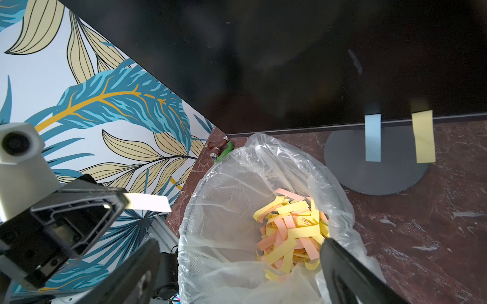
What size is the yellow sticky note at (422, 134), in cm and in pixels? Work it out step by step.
Real size ≈ 6.9 cm
Opposite edges: (421, 111), (425, 162)
Apparent size = sqrt((425 - 421)^2 + (162 - 111)^2) = 51 px
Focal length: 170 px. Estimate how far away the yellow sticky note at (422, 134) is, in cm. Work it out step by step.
Distance from the camera = focal length * real size / apparent size = 170 * 6.9 / 51 = 23.0 cm
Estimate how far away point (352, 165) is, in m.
0.416
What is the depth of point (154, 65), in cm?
27.1
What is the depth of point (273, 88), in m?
0.256
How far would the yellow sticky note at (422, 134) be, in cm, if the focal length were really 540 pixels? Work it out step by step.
Distance from the camera = focal length * real size / apparent size = 540 * 6.9 / 51 = 73.1 cm
